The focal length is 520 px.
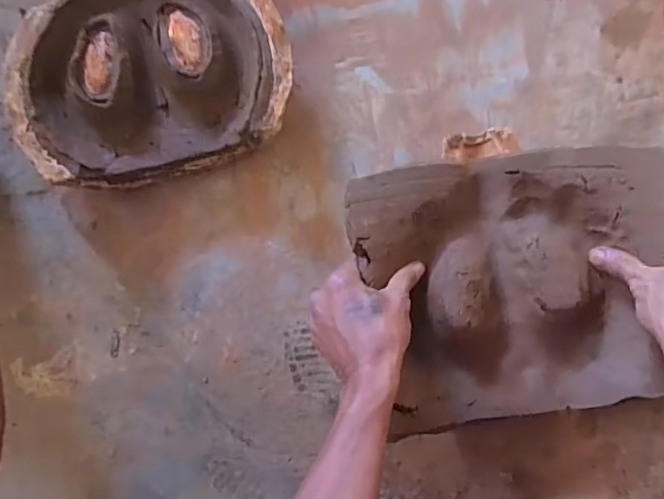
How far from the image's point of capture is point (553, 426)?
1.698ft

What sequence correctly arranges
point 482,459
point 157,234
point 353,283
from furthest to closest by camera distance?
point 157,234, point 482,459, point 353,283

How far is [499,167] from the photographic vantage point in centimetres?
49.4

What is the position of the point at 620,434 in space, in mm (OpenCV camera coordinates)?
(297, 190, 509)

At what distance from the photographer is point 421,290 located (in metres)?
0.50

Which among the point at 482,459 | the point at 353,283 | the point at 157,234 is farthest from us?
the point at 157,234

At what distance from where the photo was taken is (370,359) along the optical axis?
413 millimetres

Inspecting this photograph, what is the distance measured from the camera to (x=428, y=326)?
49.8 cm

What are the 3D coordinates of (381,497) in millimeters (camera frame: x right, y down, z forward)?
(53, 260, 532)

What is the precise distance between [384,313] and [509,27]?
342 mm

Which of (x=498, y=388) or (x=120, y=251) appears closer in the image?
(x=498, y=388)

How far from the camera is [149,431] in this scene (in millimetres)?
562

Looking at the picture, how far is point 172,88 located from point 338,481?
0.41 metres

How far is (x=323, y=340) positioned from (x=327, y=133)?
0.762ft

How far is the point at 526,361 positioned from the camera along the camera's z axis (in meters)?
0.48

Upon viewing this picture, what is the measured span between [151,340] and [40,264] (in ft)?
0.46

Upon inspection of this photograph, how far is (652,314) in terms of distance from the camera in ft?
1.32

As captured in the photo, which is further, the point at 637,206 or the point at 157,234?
the point at 157,234

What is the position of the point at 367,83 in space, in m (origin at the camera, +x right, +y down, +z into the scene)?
(0.040, -0.176, 0.567)

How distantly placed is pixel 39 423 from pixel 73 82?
355 mm

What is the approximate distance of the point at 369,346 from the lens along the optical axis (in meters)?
0.42

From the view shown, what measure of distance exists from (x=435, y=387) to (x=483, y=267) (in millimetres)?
123
